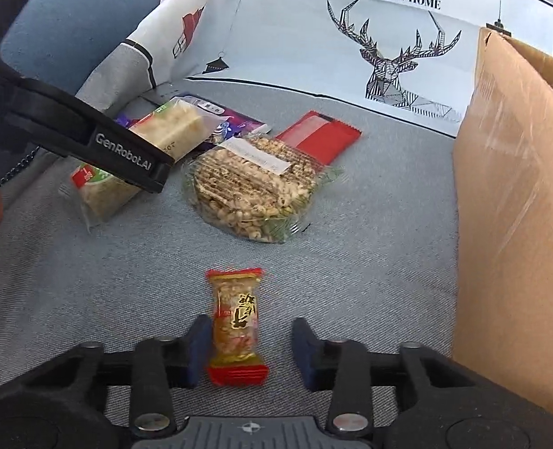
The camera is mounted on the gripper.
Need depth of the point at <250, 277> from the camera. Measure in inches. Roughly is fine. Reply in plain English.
The camera is separated from the point at <250, 277> by 6in.

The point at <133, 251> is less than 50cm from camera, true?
yep

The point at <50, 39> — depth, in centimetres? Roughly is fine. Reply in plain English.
In camera coordinates, the point at <50, 39> has a depth of 21cm.

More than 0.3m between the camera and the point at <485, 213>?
nope

